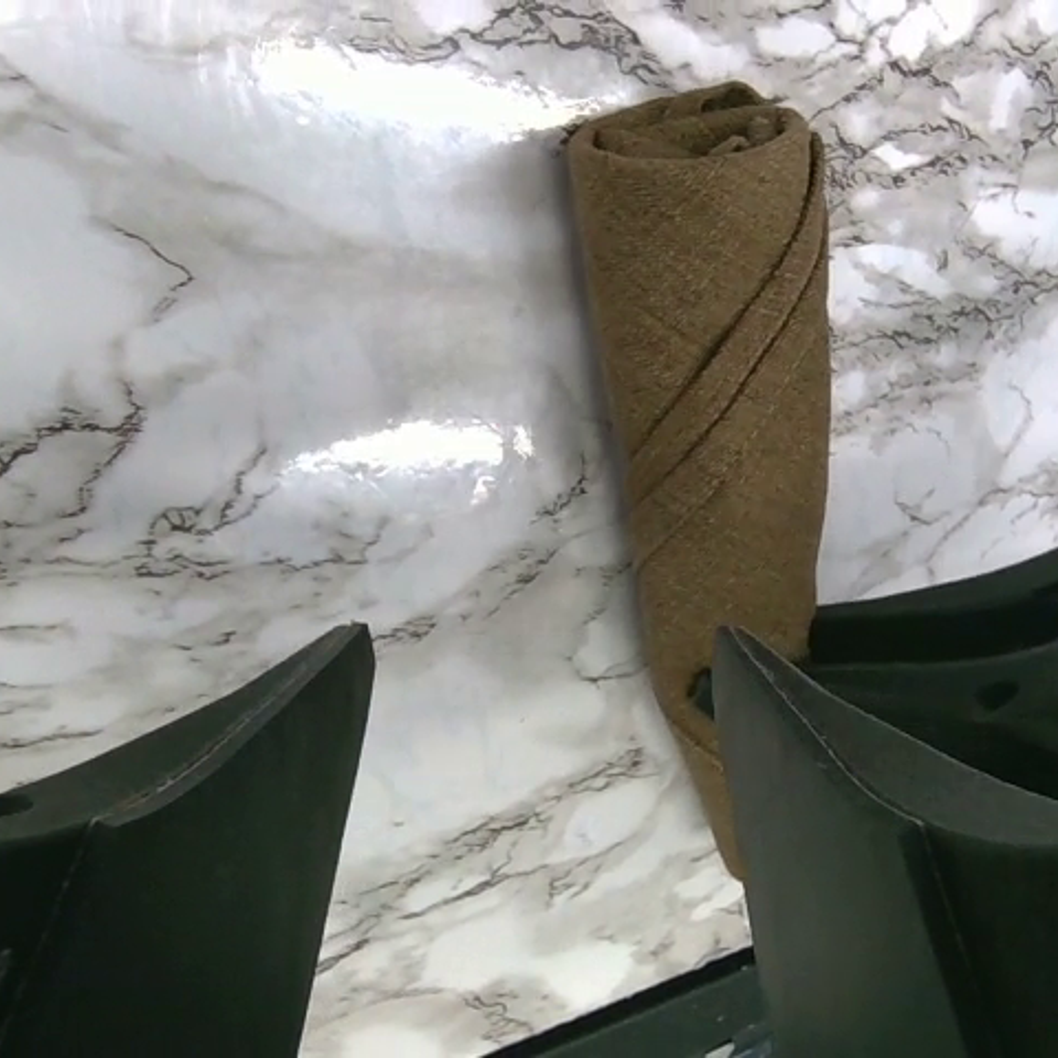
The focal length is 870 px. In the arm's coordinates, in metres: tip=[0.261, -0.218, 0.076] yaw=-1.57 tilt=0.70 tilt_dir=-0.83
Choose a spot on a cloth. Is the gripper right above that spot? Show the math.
Cloth: at (695, 186)
Spot straight below the gripper: (406, 526)
Gap right in the image ≈ 0.047 m
Gap up in the image ≈ 0.073 m
Image right, in the arm's axes = (cos(yaw), sin(yaw)) = (cos(-1.57), sin(-1.57)) = (0.001, -1.000)
Image up, in the arm's axes = (-sin(yaw), cos(yaw)) = (1.000, 0.001)
Move = gap right × image right + gap up × image up = 0.047 × (0.001, -1.000) + 0.073 × (1.000, 0.001) = (0.073, -0.047) m
Goal = tip + move = (0.261, -0.218) + (0.073, -0.047) = (0.334, -0.265) m
Length of the move = √(0.073² + (-0.047)²) = 0.087 m
Lined up (within 0.02 m)? 0.087 ≥ 0.02, so no
